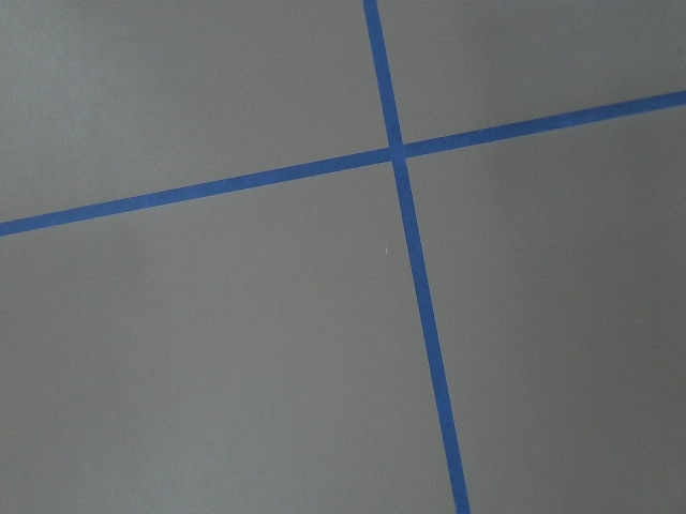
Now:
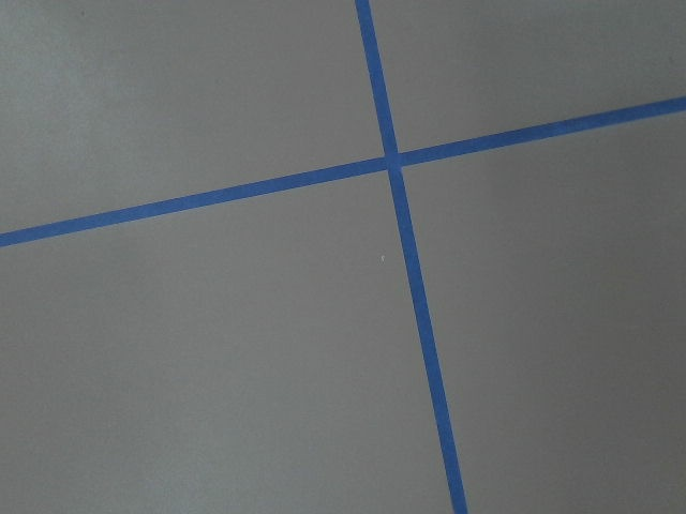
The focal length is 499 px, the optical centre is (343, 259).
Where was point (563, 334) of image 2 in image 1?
[567, 328]
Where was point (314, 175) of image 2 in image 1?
[317, 165]
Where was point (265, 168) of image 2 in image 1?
[268, 158]
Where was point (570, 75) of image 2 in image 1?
[577, 66]
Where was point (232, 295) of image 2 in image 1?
[233, 286]
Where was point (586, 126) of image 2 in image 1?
[593, 119]
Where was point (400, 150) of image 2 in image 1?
[404, 141]
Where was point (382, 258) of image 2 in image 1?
[385, 250]
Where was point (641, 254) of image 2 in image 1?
[646, 248]
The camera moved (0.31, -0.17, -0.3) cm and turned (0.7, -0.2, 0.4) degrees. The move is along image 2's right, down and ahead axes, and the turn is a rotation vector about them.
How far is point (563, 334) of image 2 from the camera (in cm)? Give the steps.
In image 1: (567, 328)
Lens distortion: small
Without the rotation = (567, 328) rotated by (-0.7, 0.2, -0.4) degrees = (570, 333)
Shift in x = 570 - 563 = 7 px, too small to triangulate
Depth ~ 35.0 cm
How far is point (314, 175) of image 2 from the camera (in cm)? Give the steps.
In image 1: (317, 165)
Lens distortion: small
Without the rotation = (317, 165) rotated by (-0.7, 0.2, -0.4) degrees = (318, 171)
Shift in x = 318 - 314 = 4 px, too small to triangulate
Depth ~ 36.2 cm
